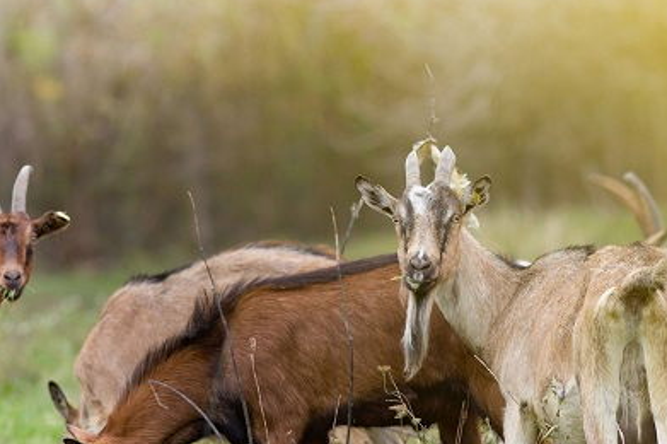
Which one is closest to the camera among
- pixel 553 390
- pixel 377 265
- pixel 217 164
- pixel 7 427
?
pixel 553 390

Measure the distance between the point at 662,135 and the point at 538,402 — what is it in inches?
1526

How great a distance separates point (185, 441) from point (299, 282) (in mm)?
855

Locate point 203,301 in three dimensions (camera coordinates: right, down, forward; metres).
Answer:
(-0.57, 0.35, 13.09)

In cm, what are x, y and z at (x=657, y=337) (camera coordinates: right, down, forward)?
(116, 41, 1061)

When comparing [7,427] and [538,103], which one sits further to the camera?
[538,103]

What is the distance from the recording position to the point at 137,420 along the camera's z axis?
12.6 meters

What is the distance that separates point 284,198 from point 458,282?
1328 inches

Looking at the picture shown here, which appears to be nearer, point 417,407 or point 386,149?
point 417,407

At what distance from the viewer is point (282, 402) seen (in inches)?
487

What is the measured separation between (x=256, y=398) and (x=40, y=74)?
30.2 meters

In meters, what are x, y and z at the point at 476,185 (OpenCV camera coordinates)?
(0.58, -0.15, 12.10)

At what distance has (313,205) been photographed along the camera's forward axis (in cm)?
4627

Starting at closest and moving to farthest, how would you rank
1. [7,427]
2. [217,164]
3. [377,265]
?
[377,265] → [7,427] → [217,164]

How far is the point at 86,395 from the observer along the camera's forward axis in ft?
49.2

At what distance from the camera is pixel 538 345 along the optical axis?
1161cm

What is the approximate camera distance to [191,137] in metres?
44.2

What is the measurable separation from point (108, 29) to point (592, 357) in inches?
1278

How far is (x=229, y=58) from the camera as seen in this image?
4478 cm

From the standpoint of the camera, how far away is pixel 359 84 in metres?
46.3

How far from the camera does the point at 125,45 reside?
141 feet

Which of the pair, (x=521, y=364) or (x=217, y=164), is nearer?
(x=521, y=364)

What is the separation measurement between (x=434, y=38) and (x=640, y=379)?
3320 centimetres
